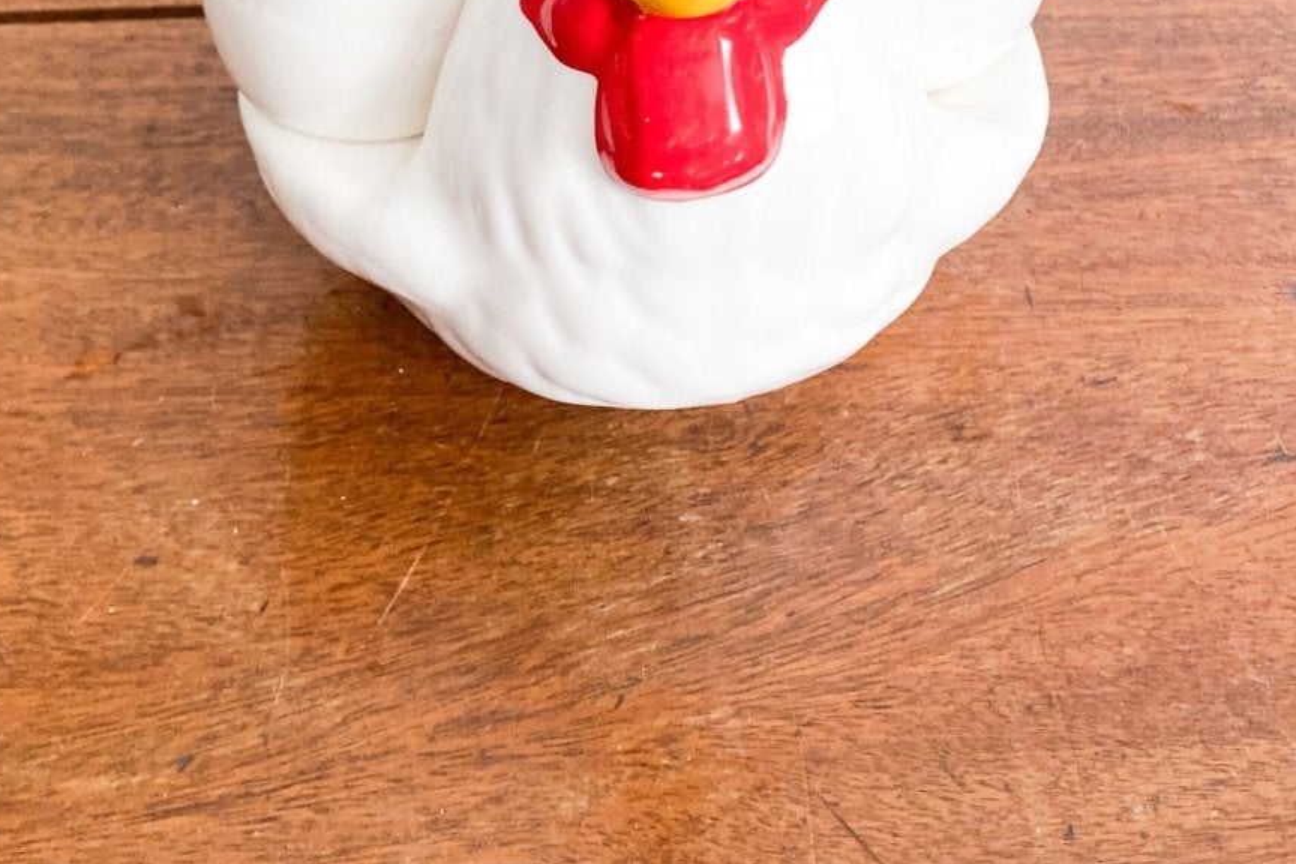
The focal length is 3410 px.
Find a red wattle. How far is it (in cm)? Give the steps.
Position in the image: (687, 65)
Opposite edges: (564, 65), (816, 18)
Apparent size = √((816 - 564)² + (65 - 18)²) = 256 px
True size ≈ 4.7 cm
Depth = focal length · true size / apparent size = 3410 · 4.7 / 256 = 62.6 cm
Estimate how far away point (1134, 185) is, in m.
0.778
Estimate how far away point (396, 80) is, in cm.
67.0
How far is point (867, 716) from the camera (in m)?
0.663
